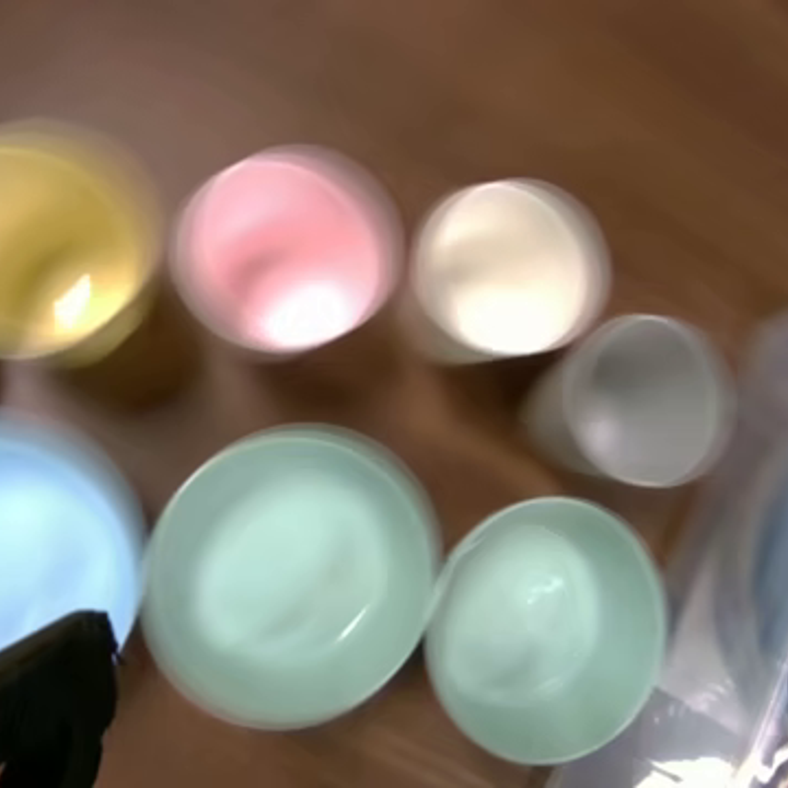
Query: What distance is the pale green bowl at (294,539) from the camera at?
Result: about 34.2 cm
Query: Is the pale green bowl at (294,539) small enough across to fit a 7 cm opening? Answer yes or no.
Result: no
